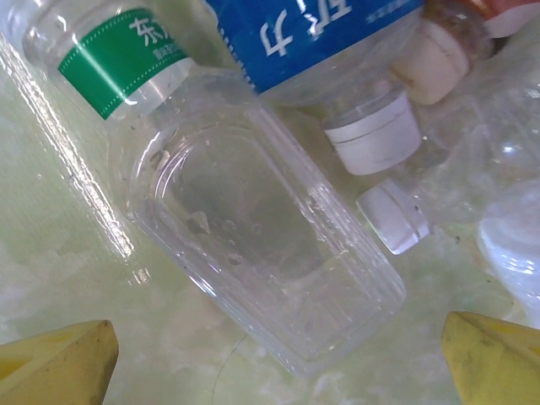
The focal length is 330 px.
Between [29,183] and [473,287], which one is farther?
[473,287]

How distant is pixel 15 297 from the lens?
0.153m

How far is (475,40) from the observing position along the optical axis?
0.121 metres

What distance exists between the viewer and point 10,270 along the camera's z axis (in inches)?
5.89

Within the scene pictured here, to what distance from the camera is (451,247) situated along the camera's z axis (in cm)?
18.2

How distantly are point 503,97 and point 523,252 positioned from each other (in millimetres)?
78

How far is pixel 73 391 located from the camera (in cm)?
7.6

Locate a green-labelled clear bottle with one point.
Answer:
[253, 245]

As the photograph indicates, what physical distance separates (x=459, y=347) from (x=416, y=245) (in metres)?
0.099

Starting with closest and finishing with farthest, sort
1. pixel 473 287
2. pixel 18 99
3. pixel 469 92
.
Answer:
pixel 18 99 < pixel 469 92 < pixel 473 287

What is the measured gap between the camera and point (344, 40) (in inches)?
3.38

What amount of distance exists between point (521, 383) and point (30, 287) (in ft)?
0.609

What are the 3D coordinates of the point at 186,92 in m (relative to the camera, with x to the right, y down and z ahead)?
(-0.025, -0.032, 0.096)

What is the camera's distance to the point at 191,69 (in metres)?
0.101

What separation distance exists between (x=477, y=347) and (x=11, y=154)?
0.585 feet

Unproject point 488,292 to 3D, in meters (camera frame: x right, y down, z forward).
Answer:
(0.129, 0.053, 0.194)

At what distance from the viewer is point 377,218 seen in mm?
141

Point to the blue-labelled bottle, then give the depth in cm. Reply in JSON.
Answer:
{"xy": [321, 34], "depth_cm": 8.5}

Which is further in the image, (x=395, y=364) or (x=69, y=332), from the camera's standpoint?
(x=395, y=364)
